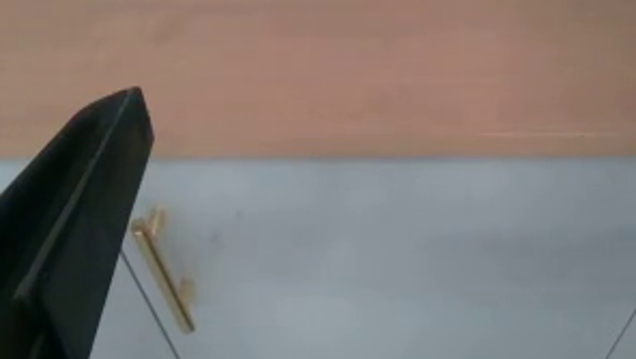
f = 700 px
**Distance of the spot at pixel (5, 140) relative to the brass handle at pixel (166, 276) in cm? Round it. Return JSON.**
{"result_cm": 15}

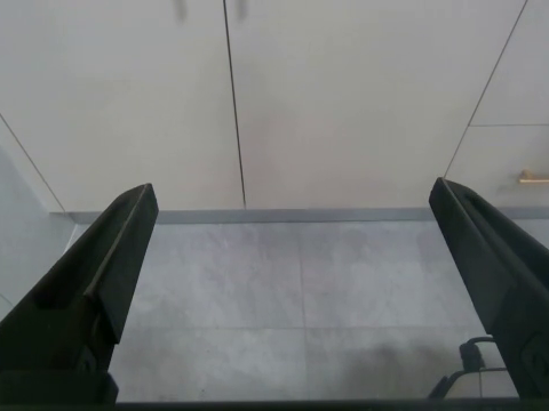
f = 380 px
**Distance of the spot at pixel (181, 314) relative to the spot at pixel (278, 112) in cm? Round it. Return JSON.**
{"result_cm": 48}

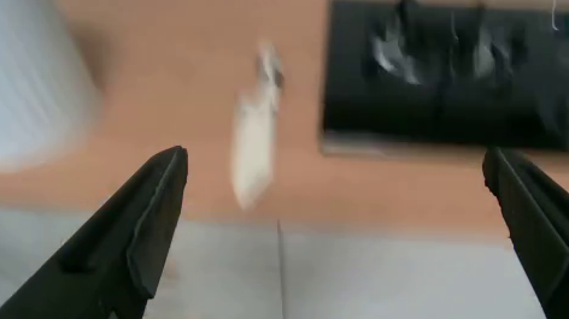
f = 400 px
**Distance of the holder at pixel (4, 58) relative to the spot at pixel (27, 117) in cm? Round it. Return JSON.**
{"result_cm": 6}

